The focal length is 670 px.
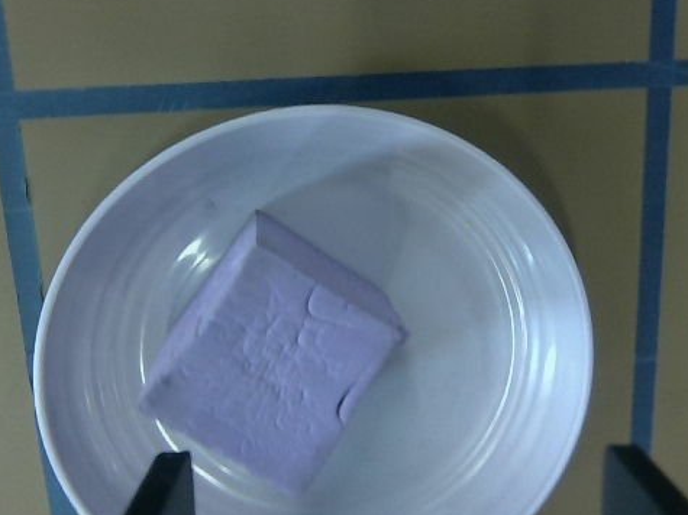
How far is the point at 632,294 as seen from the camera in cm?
27.4

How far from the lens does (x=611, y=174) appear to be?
0.260 meters

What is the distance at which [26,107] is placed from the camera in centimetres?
23.1

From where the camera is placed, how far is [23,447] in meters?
0.265

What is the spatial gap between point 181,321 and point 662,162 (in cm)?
19.4

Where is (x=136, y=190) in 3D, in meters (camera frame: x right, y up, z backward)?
(-0.068, 0.022, -0.219)

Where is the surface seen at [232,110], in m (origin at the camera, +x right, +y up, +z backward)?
(-0.040, 0.053, -0.239)

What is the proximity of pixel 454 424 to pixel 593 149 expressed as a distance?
122mm

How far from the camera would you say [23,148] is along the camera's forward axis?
235mm

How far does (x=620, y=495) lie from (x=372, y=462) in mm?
149

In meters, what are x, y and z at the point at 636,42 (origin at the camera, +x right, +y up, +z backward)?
(0.110, 0.081, -0.247)

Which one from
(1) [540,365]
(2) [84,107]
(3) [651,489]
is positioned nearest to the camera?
(3) [651,489]

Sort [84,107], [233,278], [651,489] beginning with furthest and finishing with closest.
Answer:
1. [84,107]
2. [233,278]
3. [651,489]

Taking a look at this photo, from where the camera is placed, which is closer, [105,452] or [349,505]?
[105,452]

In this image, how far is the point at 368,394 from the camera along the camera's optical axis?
0.269 m

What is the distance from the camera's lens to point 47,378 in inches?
9.20

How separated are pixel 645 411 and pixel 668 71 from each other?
0.142 m

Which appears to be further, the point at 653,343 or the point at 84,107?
the point at 653,343

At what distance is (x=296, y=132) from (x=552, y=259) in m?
0.103

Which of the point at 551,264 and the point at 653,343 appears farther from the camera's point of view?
the point at 653,343

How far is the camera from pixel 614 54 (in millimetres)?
247

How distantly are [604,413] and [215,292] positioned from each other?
0.179 m

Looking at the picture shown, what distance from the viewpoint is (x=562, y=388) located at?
0.260 meters
